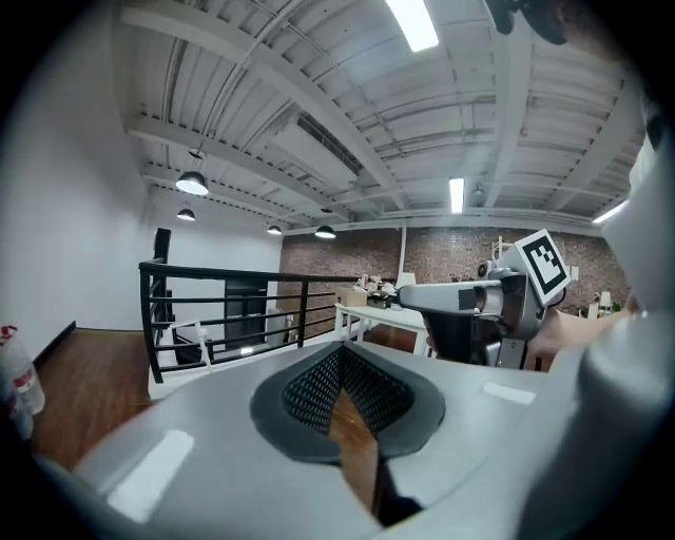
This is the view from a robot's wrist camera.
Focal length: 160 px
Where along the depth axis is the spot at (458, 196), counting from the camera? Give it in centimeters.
It's 205.2 cm away.
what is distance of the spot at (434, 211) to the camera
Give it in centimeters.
I'd say 323.2 cm.
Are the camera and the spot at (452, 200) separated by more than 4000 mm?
no
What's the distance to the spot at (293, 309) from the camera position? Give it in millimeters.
6469 mm from the camera.
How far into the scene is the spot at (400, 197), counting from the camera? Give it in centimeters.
Its depth is about 324.1 cm.
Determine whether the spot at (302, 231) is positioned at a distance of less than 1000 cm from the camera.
yes
